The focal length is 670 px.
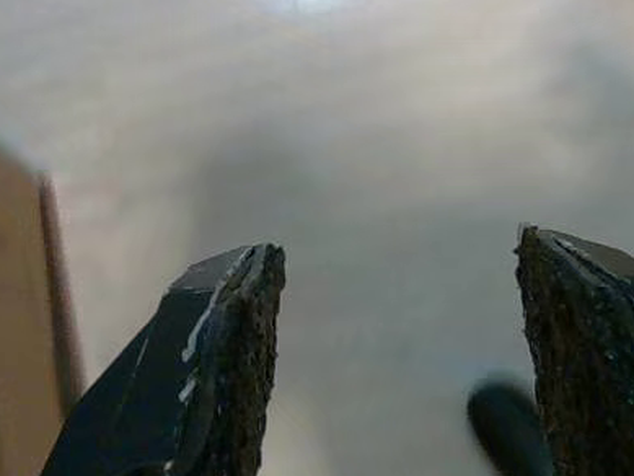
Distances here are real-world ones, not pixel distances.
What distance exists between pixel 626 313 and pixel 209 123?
74.8 cm

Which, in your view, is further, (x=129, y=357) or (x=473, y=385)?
(x=473, y=385)

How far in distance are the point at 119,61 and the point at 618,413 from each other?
83.4 centimetres

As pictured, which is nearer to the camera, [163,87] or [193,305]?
[193,305]

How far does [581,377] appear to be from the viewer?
0.082 m

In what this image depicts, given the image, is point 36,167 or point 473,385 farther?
point 36,167

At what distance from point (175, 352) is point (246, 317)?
0.045 feet

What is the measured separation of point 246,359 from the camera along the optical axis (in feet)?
0.282

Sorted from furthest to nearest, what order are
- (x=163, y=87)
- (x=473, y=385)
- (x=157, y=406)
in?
(x=163, y=87) > (x=473, y=385) > (x=157, y=406)

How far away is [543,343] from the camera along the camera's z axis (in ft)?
0.327

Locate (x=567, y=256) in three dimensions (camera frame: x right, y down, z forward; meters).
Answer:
(0.034, 0.003, 0.089)

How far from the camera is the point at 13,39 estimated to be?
851 mm

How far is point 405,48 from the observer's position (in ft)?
2.469

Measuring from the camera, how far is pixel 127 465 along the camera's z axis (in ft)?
0.208

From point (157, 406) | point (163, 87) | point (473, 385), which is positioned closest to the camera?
point (157, 406)

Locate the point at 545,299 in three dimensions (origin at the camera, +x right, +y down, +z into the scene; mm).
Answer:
(34, 9, 98)

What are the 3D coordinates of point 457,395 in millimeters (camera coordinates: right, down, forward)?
(132, 149, 634)

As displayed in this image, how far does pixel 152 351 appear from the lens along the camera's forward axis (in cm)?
7.5

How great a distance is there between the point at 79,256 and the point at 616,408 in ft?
2.519

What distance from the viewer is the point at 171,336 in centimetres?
7.6

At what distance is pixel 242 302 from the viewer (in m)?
0.084

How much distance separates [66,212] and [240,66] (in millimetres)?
271

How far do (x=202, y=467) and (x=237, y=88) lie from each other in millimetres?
751
